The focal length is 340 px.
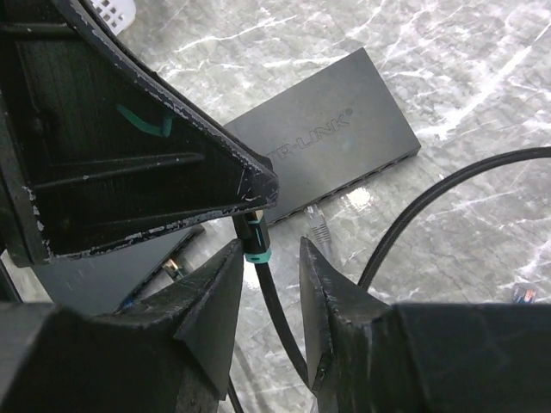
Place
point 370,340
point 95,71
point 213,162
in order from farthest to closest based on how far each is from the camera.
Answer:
point 213,162 > point 95,71 > point 370,340

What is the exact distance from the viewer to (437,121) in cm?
28.8

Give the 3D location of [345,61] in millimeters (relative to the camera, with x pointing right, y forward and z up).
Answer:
(54, 287, 122)

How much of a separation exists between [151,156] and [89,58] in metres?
0.032

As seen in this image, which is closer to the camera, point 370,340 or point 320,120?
point 370,340

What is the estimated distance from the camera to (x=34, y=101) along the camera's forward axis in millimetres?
92

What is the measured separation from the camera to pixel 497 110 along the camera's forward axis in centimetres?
27.8

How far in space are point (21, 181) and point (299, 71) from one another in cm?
27.6

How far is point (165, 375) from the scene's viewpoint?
0.198 ft

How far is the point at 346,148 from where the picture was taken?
0.279 m

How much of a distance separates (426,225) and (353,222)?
60mm

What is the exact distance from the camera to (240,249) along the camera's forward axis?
0.461 ft

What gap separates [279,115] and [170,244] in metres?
0.152

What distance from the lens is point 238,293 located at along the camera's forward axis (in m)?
0.137

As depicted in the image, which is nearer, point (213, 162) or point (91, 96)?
point (91, 96)

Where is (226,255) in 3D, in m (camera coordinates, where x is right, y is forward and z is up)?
(-0.019, 0.120, -0.018)

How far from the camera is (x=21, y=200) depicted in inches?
3.57

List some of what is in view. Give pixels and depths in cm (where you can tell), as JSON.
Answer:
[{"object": "black plug", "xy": [253, 237], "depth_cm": 14.1}, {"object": "black cable", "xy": [403, 215]}]
